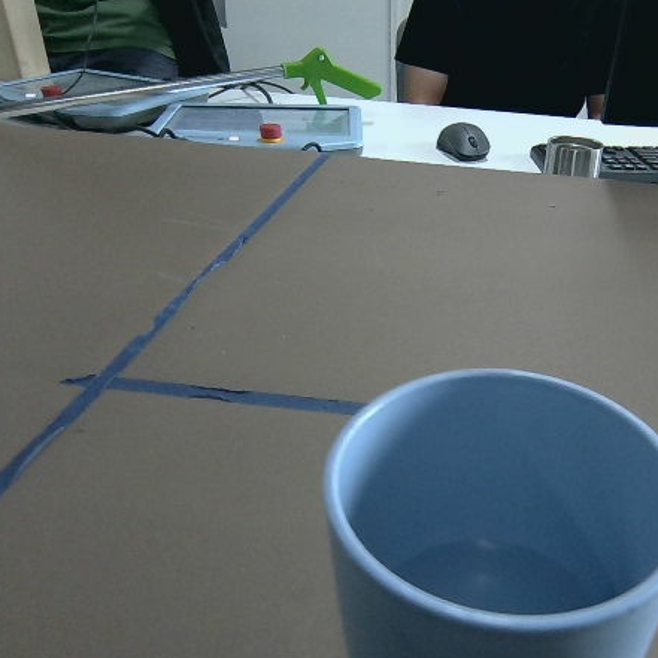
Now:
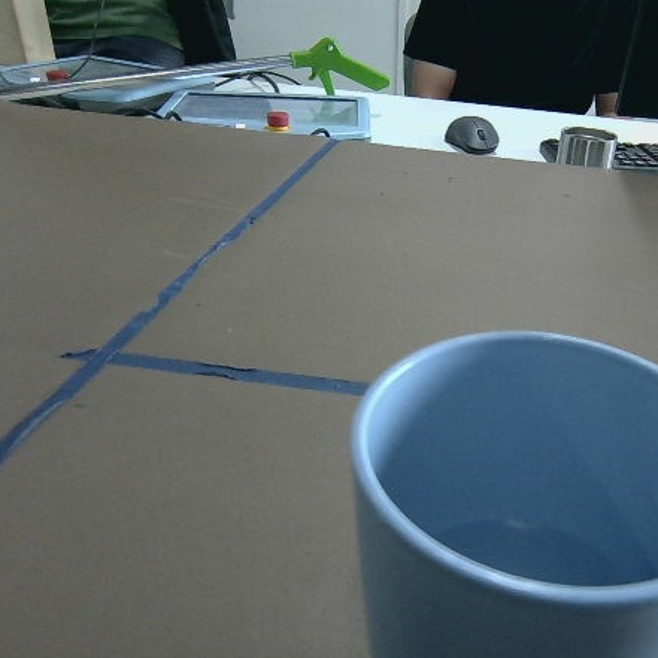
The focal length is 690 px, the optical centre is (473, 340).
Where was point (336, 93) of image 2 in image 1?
[328, 102]
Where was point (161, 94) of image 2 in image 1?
[156, 107]
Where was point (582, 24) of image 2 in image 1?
[572, 27]
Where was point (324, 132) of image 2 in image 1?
[315, 145]
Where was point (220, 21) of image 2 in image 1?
[212, 30]
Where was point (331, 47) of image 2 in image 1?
[323, 56]
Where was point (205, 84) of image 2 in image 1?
[198, 96]
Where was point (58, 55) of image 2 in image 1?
[53, 69]
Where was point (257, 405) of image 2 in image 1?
[250, 426]
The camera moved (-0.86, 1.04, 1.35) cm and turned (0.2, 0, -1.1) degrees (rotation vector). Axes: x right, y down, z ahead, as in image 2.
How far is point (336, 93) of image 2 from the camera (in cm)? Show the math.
Same point in image 1: (328, 102)
Lens distortion: small
Without the rotation = (328, 102) rotated by (-0.2, 0, 1.1) degrees = (333, 102)
Parallax in y = 102 - 93 = 9 px, too small to triangulate
Estimated depth: about 114.2 cm
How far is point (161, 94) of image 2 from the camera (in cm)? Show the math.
Same point in image 1: (156, 107)
Lens distortion: small
Without the rotation = (156, 107) rotated by (-0.2, 0, 1.1) degrees = (161, 104)
Parallax in y = 104 - 94 = 10 px
Pixels from centre = 104 - 340 = -236 px
Depth = (focal length * move down - pixels from centre * move ahead) / parallax = (690 * 1.04 - (-236) * 1.35) / 10 = (717.6 - (-318.6)) / 10 = 1036.2 / 10 = 103.6 cm
